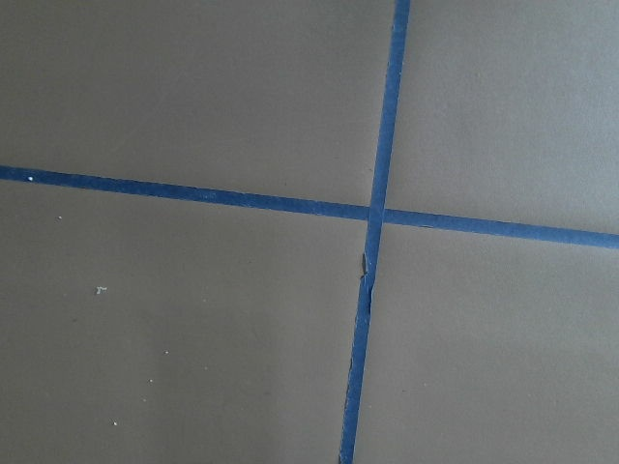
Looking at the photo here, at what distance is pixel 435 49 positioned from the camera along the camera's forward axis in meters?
0.313

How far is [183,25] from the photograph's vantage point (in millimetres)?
317

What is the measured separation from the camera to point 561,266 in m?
0.317

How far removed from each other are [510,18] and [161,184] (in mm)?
272

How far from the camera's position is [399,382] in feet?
1.060

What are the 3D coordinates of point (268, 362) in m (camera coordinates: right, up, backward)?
(-0.031, -0.096, -0.325)

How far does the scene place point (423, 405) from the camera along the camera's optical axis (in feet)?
1.060

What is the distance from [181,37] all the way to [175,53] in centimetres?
1.2

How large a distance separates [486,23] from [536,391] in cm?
26.3

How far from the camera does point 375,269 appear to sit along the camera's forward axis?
320mm

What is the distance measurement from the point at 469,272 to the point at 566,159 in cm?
10.4

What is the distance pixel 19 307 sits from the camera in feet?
1.074

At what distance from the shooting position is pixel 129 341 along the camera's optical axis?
0.327 meters

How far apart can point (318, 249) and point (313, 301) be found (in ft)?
0.122

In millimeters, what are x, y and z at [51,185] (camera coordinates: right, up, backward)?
(-188, 33, -324)

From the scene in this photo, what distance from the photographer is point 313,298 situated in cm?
32.2

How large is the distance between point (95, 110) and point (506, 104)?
0.292 meters

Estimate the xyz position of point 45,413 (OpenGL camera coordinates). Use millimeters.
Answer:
(-196, -135, -329)
